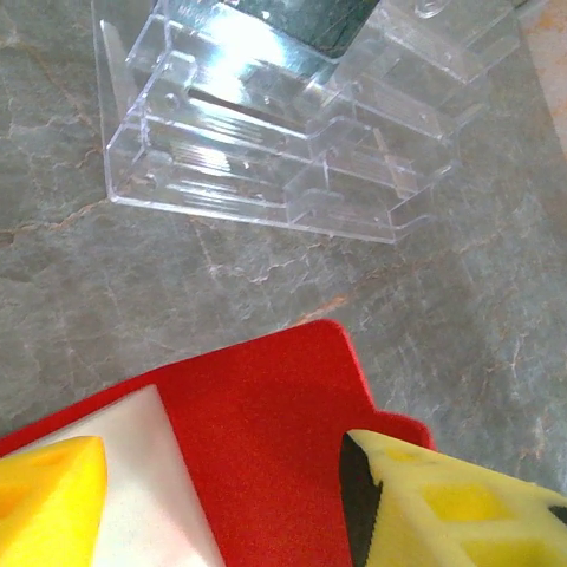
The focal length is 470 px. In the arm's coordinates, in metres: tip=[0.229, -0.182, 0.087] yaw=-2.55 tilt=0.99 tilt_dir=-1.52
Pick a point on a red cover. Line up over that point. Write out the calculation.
Red cover: pixel (261, 410)
Spot straight below the gripper: (76, 455)
Offset right in the image ≈ 0.037 m
Offset up in the image ≈ 0.012 m
Image right, in the arm's axes = (cos(yaw), sin(yaw)) = (cos(-2.55), sin(-2.55)) = (-0.830, -0.558)
Image up, in the arm's axes = (-sin(yaw), cos(yaw)) = (0.558, -0.830)
Move = offset right * image right + offset up * image up = 0.037 * (-0.830, -0.558) + 0.012 * (0.558, -0.830) = (-0.024, -0.031) m
Goal = tip + move = (0.229, -0.182) + (-0.024, -0.031) = (0.205, -0.213) m
Distance to move = sqrt((-0.024)^2 + (-0.031)^2) = 0.039 m
Lined up before moving (within 0.02 m)? 0.039 >= 0.02, so no
